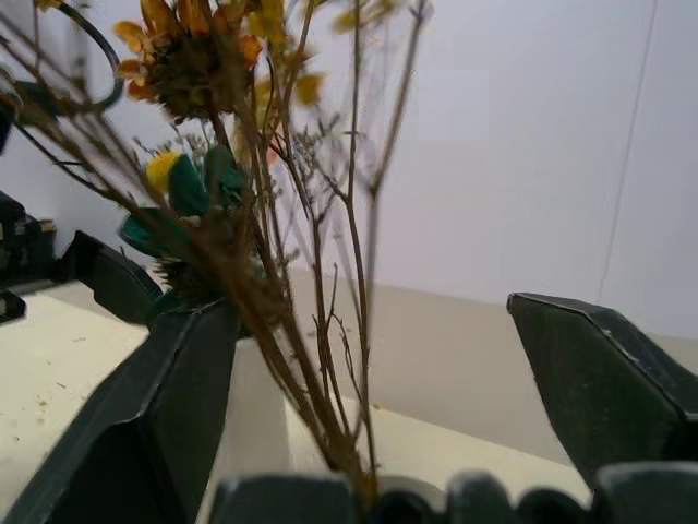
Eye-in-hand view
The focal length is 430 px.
Could you estimate how much farther point (646, 180) is from the camera than point (600, 396)? Give it in cm. No need to be exact.
=> 48
Looking at this photo, what's the depth of point (154, 406)? Give it in cm. No need to be exact.
=> 6
Please determine how far apart point (183, 312) and point (646, 180) are. Give it in cm. No need to be exact.
=> 64
